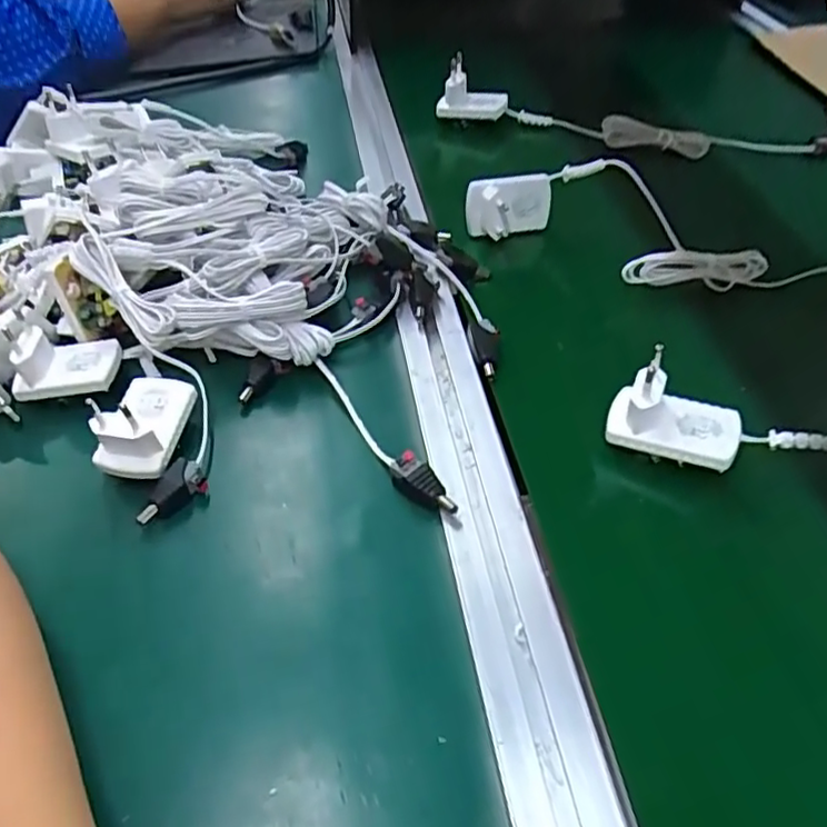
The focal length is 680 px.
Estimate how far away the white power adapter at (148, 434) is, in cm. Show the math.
Opposite edges: (85, 402), (196, 401)
Actual span: about 5.9 cm
Span in pixels = sqrt((196 - 85)^2 + (402 - 401)^2) = 111 px
Depth = focal length * actual span / span in pixels = 680 * 5.9 / 111 = 36.1 cm
